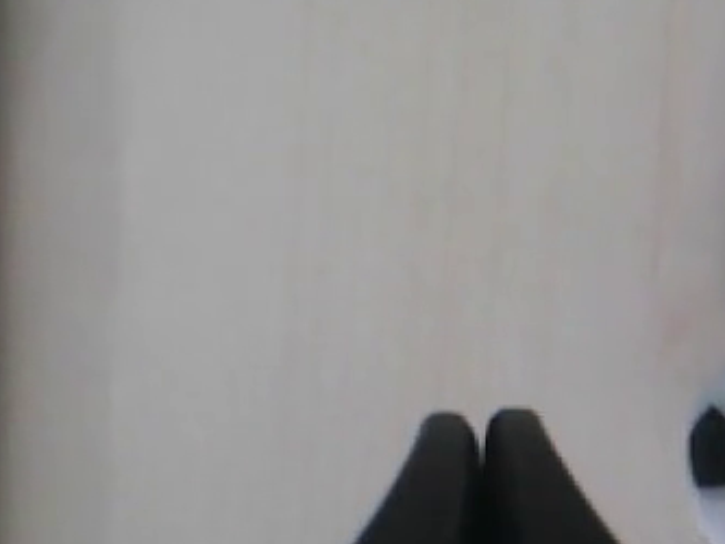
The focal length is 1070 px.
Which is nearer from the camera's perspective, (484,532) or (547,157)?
(484,532)

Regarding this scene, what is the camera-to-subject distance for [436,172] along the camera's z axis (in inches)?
6.08

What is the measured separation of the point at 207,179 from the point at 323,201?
19 millimetres

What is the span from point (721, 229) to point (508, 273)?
31 millimetres

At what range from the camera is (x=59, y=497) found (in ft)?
0.638

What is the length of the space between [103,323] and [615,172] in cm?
8.7

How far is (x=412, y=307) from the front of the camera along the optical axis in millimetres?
162

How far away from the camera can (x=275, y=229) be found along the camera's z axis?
0.166 m

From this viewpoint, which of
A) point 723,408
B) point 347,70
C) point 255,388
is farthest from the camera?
point 255,388

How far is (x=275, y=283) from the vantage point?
0.553ft

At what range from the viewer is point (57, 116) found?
17.1 centimetres

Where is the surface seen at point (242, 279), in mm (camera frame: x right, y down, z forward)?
(-18, 1, 170)

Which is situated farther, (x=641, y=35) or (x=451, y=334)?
(x=451, y=334)

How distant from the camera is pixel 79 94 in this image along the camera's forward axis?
0.169 m

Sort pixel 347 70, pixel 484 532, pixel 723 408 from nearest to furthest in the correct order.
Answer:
pixel 484 532 < pixel 723 408 < pixel 347 70

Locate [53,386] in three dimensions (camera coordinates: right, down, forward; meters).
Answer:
(-0.051, 0.019, 0.188)

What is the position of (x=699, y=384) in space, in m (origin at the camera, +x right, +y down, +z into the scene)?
(0.048, 0.016, 0.152)

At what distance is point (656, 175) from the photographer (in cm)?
14.4

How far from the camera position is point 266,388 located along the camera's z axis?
0.574 ft

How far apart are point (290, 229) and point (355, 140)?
18 mm

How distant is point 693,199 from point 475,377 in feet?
0.141

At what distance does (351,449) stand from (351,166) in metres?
0.046

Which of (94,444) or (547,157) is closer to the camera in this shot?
(547,157)
